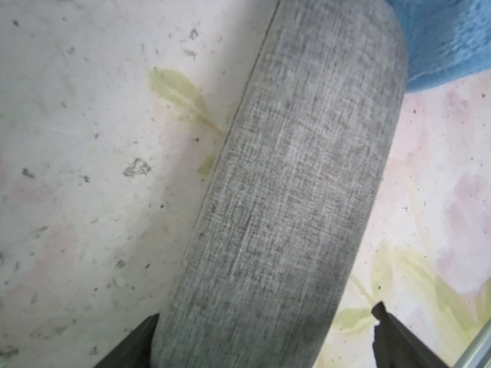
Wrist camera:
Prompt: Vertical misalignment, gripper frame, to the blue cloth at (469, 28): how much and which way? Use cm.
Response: Should be 10.0 cm up.

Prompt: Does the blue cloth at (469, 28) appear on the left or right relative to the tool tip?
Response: I'm going with right.

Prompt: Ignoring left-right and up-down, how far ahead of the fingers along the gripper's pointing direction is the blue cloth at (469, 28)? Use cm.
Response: 4.5 cm ahead.

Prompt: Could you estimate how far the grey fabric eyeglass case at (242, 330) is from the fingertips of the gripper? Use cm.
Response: The fingertips are 2.6 cm from the grey fabric eyeglass case at (242, 330).

